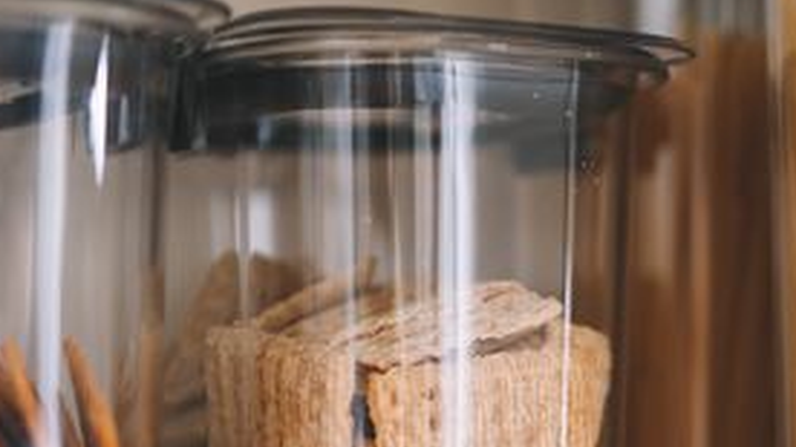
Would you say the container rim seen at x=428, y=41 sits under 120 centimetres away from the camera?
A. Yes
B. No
A
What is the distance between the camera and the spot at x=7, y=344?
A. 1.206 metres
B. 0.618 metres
B
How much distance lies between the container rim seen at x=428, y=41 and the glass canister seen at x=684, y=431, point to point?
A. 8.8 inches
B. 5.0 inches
B
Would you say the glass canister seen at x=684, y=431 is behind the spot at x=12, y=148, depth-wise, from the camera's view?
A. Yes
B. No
A
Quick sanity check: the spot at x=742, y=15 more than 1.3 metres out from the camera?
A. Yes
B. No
B
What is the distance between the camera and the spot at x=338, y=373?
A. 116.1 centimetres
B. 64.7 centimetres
B
